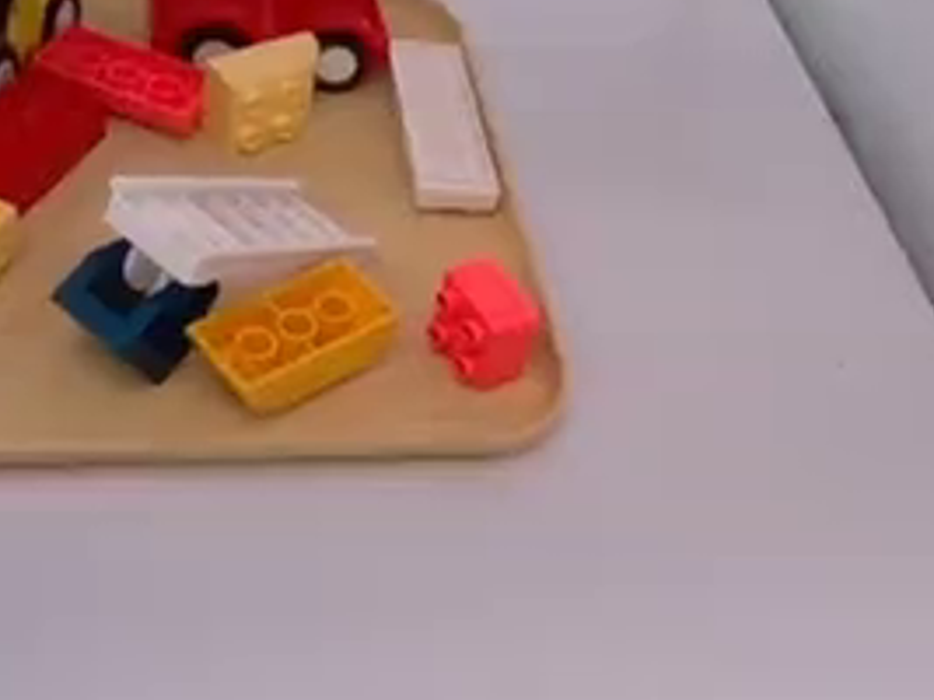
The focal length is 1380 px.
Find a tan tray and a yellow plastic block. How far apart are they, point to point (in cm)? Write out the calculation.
Tan tray: pixel (29, 393), depth ~ 43.3 cm
Yellow plastic block: pixel (309, 334), depth ~ 45.4 cm
Difference in the image plane ~ 8.8 cm
Depth difference = 45.4 - 43.3 = 2.1 cm
Straight-line distance = sqrt(difference in the image plane**2 + depth difference**2) = sqrt(8.8**2 + 2.1**2) = 9.0 cm
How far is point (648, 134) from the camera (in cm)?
60.9
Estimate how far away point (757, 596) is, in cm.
45.6
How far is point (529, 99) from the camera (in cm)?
60.3
